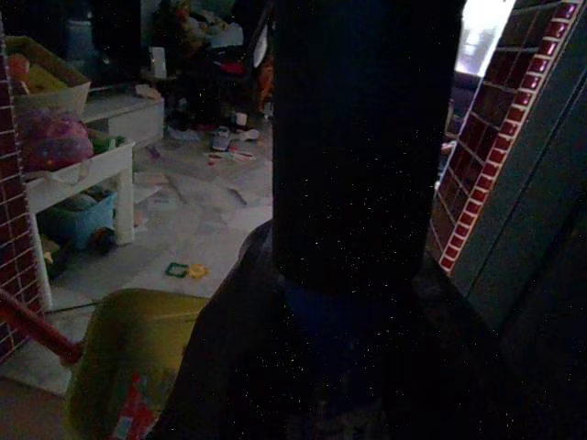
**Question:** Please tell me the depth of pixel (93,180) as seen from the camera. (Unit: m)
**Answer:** I'd say 1.097 meters.

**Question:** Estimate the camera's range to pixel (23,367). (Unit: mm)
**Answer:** Somewhere near 902 millimeters.

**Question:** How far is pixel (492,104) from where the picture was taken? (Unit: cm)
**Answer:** I'd say 55.8 centimeters.

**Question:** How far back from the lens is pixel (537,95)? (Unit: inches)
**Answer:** Maybe 17.5 inches.

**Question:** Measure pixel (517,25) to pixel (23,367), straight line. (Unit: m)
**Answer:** My estimate is 1.228 meters.

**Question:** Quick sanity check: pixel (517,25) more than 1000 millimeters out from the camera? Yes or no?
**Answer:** No.

